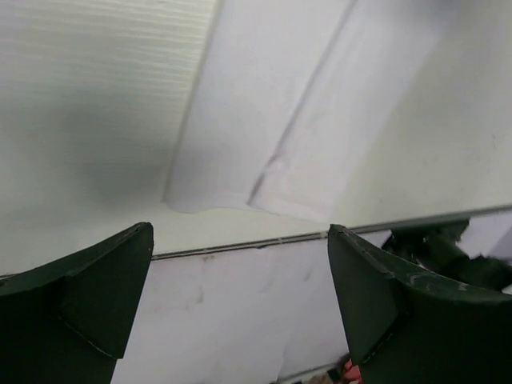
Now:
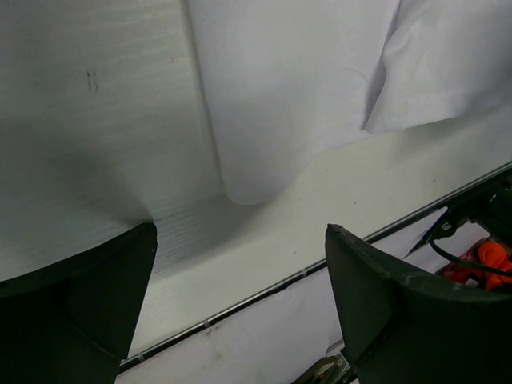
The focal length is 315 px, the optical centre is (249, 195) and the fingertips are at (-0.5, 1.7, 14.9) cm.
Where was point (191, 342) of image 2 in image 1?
[191, 262]
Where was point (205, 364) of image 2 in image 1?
[189, 300]
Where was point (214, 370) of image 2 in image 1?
[192, 314]
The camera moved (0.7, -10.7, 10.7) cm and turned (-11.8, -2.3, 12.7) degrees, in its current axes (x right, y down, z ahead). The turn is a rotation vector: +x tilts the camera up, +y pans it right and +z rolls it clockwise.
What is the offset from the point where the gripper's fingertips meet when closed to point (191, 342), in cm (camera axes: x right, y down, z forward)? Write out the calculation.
Same point in image 1: (191, 262)
Lens distortion: small
Corrected for the turn = (191, 262) rotated by (11.8, 2.3, -12.7) degrees = (214, 206)
Disparity in y = 206 - 342 = -136 px
Pixels from centre = 206 - 195 = 11 px
Depth = (focal length * move down - pixels from centre * move ahead) / disparity = (315 * (-10.7) - 11 * 10.7) / (-136) = (-3370.5 - 117.7) / (-136) = -3488.2 / (-136) = 25.6 cm
Right of the camera ~ -4.8 cm
Down from the camera ~ 12.2 cm
Offset = (right, down, depth) - fingertips = (-4.8, 12.2, 25.6) - (-0.5, 1.7, 14.9) = (-4.3, 10.5, 10.7) cm
Between the fingers? no
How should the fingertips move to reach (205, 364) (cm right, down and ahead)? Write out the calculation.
Same point in image 1: (189, 300)
Lens distortion: small
Corrected for the turn = (189, 300) rotated by (11.8, 2.3, -12.7) degrees = (221, 240)
Disparity in y = 240 - 364 = -124 px
Pixels from centre = 240 - 195 = 45 px
Depth = (focal length * move down - pixels from centre * move ahead) / disparity = (315 * (-10.7) - 45 * 10.7) / (-124) = (-3370.5 - 481.5) / (-124) = -3852 / (-124) = 31.1 cm
Right of the camera ~ -4.4 cm
Down from the camera ~ 16.9 cm
Offset = (right, down, depth) - fingertips = (-4.4, 16.9, 31.1) - (-0.5, 1.7, 14.9) = (-3.9, 15.2, 16.2) cm
Between the fingers? no
